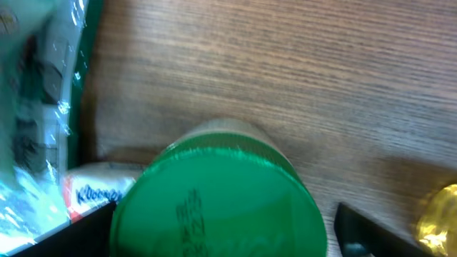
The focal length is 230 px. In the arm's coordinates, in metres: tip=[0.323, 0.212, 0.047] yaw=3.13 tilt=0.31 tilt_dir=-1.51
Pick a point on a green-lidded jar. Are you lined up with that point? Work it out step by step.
Green-lidded jar: pixel (215, 193)
Going straight down, the gripper lands at: (225, 213)
Gap right in the picture ≈ -0.002 m
Gap up in the picture ≈ 0.020 m
Picture right, in the arm's axes = (cos(yaw), sin(yaw)) = (cos(3.13), sin(3.13)) = (-1.000, 0.012)
Picture up, in the arm's axes = (-sin(yaw), cos(yaw)) = (-0.012, -1.000)
Move = gap right · picture right + gap up · picture up = -0.002 · (-1.000, 0.012) + 0.020 · (-0.012, -1.000) = (0.002, -0.020) m
Goal = tip + move = (0.323, 0.212) + (0.002, -0.020) = (0.325, 0.192) m
Distance to move = √(0.002² + (-0.020)²) = 0.02010 m
Lined up (within 0.02 m)? 0.02010 ≥ 0.02, so no
